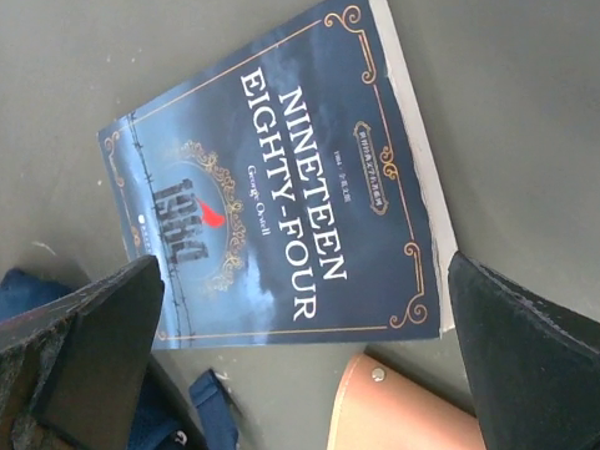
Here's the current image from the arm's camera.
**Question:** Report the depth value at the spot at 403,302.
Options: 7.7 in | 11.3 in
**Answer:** 7.7 in

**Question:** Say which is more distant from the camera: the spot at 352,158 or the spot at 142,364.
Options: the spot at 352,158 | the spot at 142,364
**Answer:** the spot at 352,158

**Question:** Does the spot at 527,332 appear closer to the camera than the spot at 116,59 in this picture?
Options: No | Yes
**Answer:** Yes

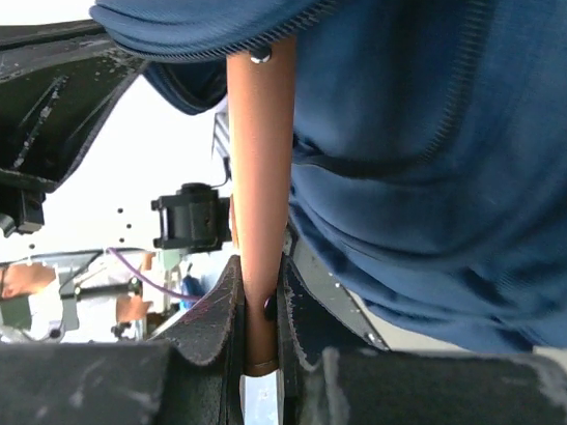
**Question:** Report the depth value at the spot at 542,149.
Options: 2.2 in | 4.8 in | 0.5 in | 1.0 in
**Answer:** 4.8 in

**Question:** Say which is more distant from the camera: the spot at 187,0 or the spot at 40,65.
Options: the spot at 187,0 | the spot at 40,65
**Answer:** the spot at 40,65

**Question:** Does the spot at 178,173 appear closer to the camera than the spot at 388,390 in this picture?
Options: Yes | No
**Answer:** No

